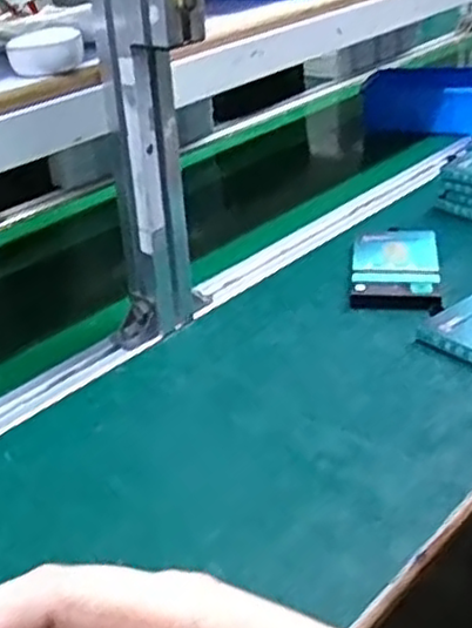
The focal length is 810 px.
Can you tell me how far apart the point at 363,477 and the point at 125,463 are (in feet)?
0.548

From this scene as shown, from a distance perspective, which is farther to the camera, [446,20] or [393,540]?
[446,20]

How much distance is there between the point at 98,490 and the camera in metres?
0.555

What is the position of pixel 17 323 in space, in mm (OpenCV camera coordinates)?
(-299, 13, 1093)

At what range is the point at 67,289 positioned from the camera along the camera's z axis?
1198mm

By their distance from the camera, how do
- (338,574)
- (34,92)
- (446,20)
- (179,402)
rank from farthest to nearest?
1. (446,20)
2. (179,402)
3. (34,92)
4. (338,574)

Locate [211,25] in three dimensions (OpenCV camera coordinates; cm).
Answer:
(-2.2, -26.7, 74.3)

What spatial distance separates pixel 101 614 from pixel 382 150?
1.091 metres

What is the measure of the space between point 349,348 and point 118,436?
0.685ft

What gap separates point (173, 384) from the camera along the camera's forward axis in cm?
67.6

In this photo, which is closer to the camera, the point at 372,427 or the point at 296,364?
the point at 372,427

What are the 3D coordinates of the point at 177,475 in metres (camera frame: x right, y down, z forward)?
(-0.041, 0.113, 0.568)

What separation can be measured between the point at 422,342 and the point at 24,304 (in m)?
0.712

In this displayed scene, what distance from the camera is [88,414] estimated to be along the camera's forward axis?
63.5 cm

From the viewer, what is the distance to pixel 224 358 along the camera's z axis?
70.2cm

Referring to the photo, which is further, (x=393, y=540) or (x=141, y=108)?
(x=141, y=108)

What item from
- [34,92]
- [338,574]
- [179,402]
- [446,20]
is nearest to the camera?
[338,574]

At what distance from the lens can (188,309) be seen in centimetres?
74.7

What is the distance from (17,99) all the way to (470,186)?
1.634 feet

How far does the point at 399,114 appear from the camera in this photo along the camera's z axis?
113.6 cm

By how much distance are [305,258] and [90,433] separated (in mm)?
304

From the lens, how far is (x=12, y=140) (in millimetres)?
594

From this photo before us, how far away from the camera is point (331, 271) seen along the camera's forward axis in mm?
791
